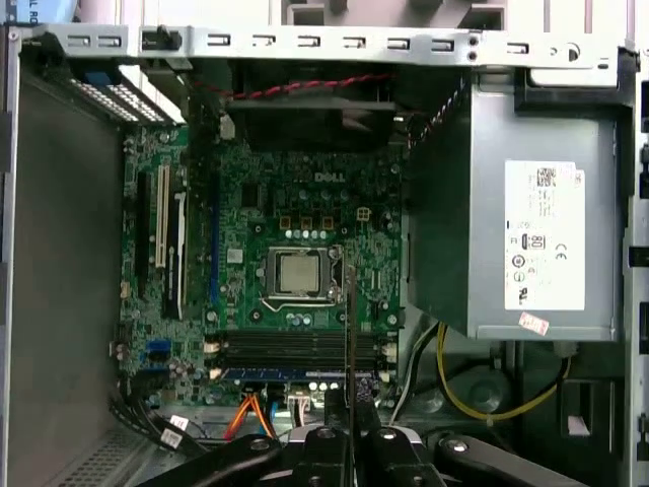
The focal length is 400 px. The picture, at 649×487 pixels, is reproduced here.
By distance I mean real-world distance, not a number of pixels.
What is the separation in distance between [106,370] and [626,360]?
36.2 centimetres

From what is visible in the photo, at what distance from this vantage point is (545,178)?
21.0 cm

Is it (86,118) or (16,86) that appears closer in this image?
(16,86)

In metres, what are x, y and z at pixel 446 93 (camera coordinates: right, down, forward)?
(0.075, -0.094, 0.243)

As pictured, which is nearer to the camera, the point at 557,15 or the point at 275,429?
the point at 275,429

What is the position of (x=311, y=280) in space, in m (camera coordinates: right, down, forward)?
(-0.010, 0.027, 0.345)

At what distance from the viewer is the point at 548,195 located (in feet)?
0.689

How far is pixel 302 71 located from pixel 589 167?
15.9 centimetres

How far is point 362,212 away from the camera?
341 millimetres

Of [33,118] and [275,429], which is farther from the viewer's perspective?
[275,429]

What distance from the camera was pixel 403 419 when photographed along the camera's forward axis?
355mm

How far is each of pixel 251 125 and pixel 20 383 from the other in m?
0.210

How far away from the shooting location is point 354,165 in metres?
0.352

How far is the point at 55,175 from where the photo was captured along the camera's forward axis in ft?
0.878

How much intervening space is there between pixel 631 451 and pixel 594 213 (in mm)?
121

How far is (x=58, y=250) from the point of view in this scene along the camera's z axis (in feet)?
0.893

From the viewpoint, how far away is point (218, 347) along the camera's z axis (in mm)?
336

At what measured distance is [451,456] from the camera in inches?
4.22

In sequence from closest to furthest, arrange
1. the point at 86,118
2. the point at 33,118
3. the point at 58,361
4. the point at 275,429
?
the point at 33,118
the point at 58,361
the point at 86,118
the point at 275,429

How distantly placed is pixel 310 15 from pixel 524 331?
289 millimetres

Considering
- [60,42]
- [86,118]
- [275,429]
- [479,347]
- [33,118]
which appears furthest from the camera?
[479,347]

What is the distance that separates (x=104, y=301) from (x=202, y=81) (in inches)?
8.19

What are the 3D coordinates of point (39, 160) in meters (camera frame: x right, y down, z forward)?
(-0.180, -0.056, 0.252)
